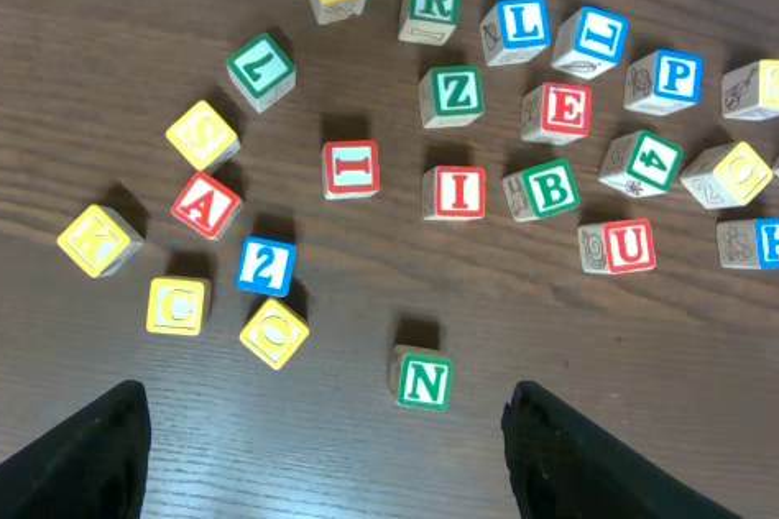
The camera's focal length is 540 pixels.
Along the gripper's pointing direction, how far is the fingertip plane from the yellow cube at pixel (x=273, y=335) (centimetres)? 17 centimetres.
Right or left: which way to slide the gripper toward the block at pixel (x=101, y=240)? Left.
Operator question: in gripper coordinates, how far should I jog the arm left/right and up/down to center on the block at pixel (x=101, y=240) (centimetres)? Left 12 centimetres / down 7 centimetres.
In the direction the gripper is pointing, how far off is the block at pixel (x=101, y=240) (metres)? 0.19 metres.
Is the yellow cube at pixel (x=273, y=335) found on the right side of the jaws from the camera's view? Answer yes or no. No.
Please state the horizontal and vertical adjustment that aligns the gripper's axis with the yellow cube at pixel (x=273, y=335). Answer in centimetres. Left 3 centimetres / down 12 centimetres.
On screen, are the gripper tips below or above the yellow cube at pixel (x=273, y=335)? Below.
